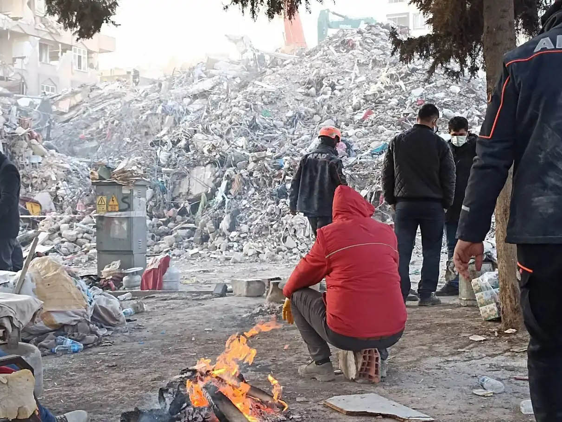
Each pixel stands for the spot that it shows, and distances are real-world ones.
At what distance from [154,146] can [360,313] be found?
17.5 m

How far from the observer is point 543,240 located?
2.35 m

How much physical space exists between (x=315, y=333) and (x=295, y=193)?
13.2 feet

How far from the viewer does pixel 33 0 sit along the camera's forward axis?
133 feet

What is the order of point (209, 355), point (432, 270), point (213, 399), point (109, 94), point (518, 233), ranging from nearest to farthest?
point (518, 233) < point (213, 399) < point (209, 355) < point (432, 270) < point (109, 94)

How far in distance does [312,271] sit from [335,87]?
2012cm

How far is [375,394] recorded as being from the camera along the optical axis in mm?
3948

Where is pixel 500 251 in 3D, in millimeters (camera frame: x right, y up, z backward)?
(1893, -350, -5437)

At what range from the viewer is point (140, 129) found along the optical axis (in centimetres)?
2357

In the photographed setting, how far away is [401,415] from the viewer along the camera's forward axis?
3.50m

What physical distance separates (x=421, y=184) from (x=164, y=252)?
904 centimetres

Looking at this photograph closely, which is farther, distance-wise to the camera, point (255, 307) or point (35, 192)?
point (35, 192)

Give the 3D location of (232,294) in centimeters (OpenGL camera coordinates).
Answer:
(-67, -117, -880)

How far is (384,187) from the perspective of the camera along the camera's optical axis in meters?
7.01

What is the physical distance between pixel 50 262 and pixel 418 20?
37.1 metres

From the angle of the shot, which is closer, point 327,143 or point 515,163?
point 515,163

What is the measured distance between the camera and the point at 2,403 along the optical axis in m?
2.06

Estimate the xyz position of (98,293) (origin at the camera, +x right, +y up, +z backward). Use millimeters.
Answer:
(-2005, -911, -6922)

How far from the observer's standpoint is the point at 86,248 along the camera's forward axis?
14.6m

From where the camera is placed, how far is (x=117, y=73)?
142ft

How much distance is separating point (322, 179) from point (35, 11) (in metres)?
39.0

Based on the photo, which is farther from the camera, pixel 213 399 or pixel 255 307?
pixel 255 307

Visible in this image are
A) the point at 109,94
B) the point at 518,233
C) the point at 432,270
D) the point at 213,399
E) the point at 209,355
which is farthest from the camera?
the point at 109,94
